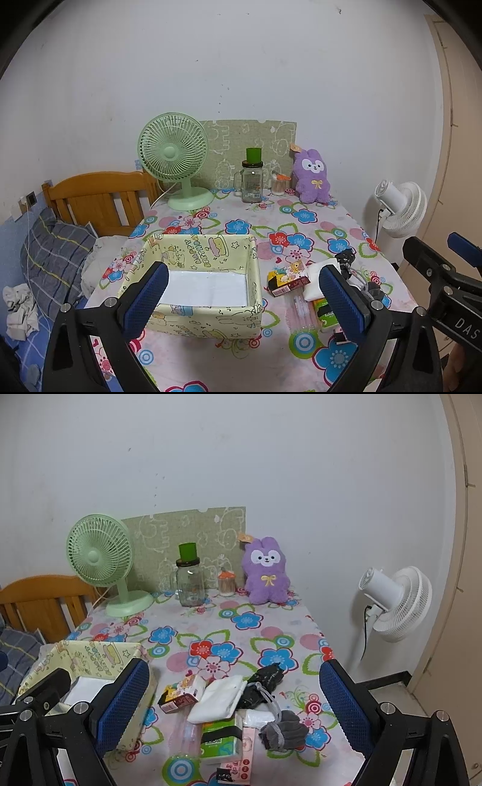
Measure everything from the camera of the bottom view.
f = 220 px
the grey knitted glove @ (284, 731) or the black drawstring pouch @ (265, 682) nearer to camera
the grey knitted glove
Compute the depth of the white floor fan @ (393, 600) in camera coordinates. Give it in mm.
628 mm
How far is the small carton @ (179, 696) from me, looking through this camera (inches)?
11.4 in
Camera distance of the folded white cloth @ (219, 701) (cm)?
27.2 cm
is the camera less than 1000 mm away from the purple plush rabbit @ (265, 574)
yep
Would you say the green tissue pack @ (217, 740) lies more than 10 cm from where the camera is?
yep
